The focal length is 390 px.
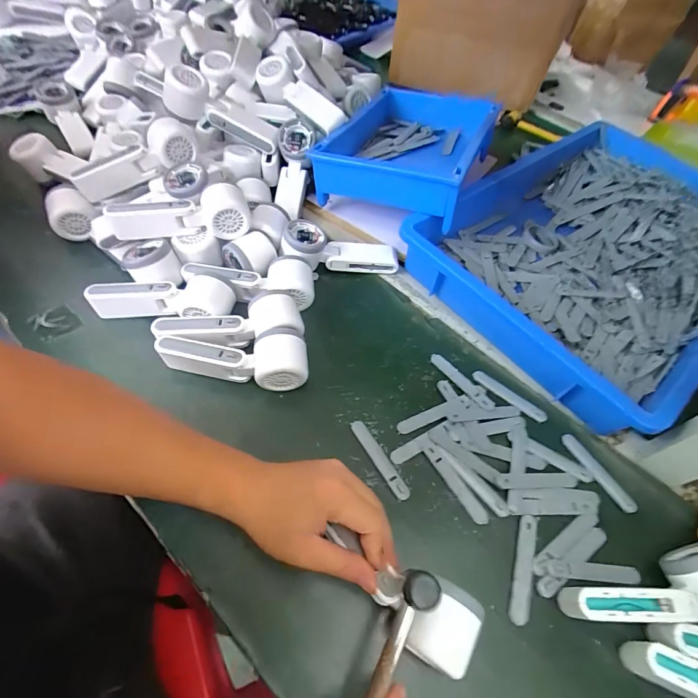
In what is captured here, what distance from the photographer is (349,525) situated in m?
0.303

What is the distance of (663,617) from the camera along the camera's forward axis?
328 mm

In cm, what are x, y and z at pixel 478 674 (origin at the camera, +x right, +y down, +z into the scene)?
(10.7, 26.9, 32.2)

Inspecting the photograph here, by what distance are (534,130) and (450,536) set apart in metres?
0.881

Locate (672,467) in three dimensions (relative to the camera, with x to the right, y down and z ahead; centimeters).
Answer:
(33.9, 12.4, 40.8)

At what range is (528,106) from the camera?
901 millimetres

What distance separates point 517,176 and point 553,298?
0.739 ft

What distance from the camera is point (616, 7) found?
185.6 centimetres

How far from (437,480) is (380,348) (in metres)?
0.178

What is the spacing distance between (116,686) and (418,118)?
85.2 cm

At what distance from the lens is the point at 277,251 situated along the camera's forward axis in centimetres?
54.8

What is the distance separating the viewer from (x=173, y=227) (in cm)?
50.5

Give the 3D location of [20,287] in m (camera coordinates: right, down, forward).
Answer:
(-0.434, -0.082, 0.515)

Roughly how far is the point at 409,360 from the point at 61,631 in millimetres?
434

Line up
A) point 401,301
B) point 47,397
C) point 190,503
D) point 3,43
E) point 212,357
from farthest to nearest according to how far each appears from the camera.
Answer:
point 3,43 → point 401,301 → point 212,357 → point 190,503 → point 47,397

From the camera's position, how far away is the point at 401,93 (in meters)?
0.682

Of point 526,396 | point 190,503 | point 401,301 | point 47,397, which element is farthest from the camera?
point 401,301

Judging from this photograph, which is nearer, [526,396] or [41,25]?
[526,396]

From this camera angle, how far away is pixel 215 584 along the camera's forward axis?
1.123 feet

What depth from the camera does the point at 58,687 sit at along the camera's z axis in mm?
320

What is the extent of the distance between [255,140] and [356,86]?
269 millimetres

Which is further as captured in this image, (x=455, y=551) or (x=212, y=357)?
(x=212, y=357)

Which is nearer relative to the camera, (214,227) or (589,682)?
(589,682)
